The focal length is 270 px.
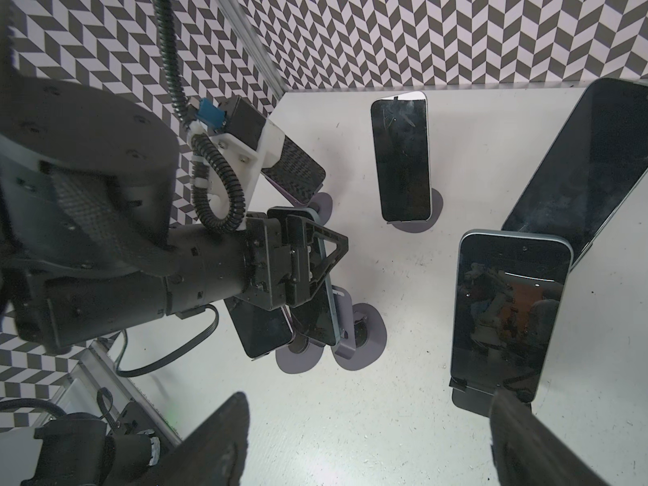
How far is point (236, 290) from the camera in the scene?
0.219 m

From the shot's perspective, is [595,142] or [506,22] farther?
[506,22]

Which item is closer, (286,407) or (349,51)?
(286,407)

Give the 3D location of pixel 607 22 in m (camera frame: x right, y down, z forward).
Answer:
(0.378, -0.276, 0.333)

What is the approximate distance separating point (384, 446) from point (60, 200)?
333mm

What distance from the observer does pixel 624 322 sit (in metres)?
0.244

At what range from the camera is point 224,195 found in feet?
0.695

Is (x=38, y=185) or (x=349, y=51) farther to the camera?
(x=349, y=51)

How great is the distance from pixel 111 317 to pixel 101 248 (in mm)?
47

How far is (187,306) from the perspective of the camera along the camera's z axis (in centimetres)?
19.5

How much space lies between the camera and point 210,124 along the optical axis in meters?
0.216

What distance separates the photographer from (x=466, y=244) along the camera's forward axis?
0.628ft

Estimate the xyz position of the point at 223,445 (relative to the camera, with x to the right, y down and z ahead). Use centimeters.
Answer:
(-2.6, 5.0, 7.3)

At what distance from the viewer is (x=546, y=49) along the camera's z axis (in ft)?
1.272

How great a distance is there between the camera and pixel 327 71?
2.114 ft

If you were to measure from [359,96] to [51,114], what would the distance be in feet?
1.966

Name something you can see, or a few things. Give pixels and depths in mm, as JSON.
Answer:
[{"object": "white table", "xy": [640, 378], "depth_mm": 222}, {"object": "dark phone", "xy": [511, 312], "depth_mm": 188}]

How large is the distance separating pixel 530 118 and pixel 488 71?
11.2 cm
